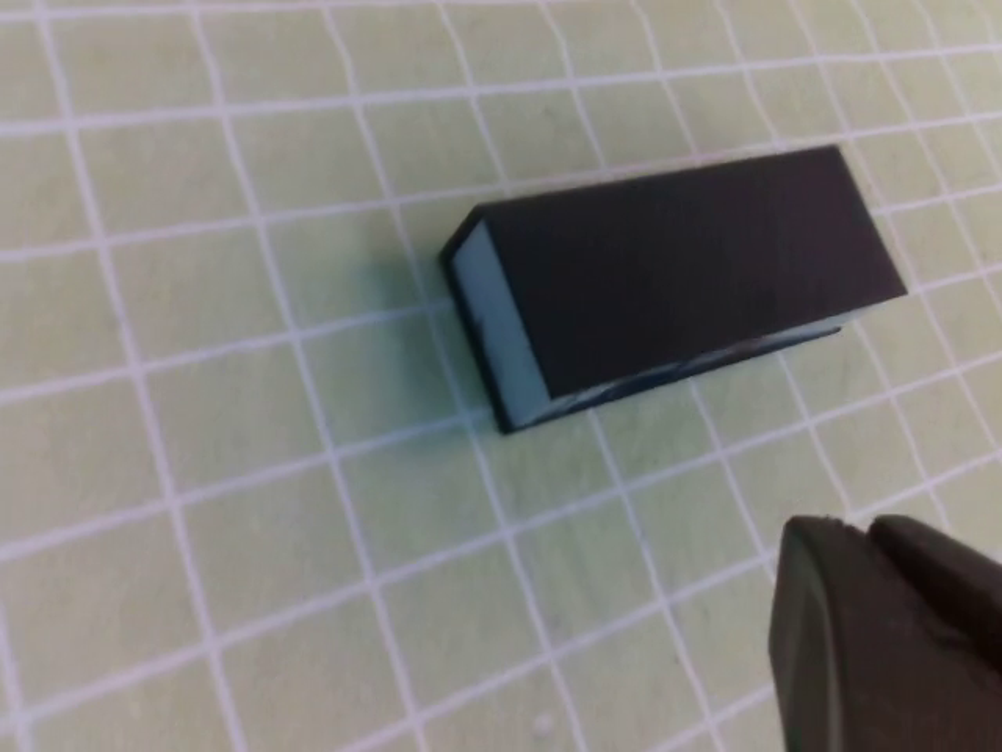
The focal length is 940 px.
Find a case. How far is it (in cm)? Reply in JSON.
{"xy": [674, 282], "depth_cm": 31.7}
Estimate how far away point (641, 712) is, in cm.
30.2
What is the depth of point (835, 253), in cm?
35.6
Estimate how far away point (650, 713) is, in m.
0.30
